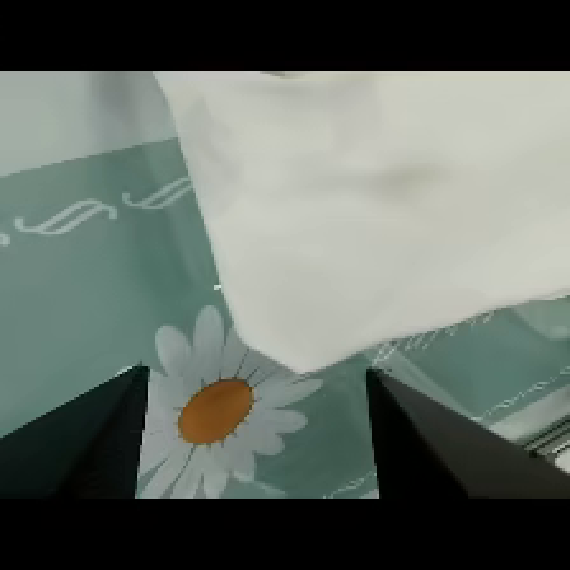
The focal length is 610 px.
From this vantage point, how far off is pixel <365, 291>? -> 28.5 centimetres
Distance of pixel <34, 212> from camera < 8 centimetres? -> No
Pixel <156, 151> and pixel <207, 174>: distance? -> 2.1 centimetres
